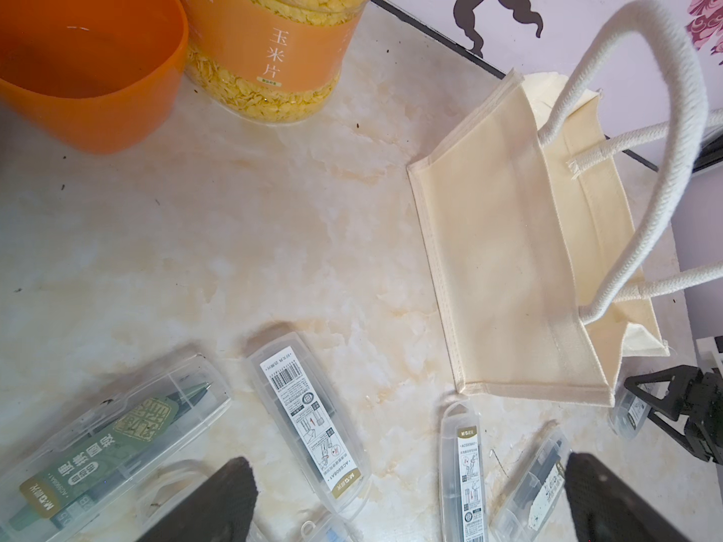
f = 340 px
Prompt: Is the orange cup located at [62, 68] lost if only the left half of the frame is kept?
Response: no

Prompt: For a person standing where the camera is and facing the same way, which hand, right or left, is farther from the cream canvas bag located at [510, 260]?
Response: left

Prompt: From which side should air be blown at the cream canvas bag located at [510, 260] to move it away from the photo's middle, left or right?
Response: left

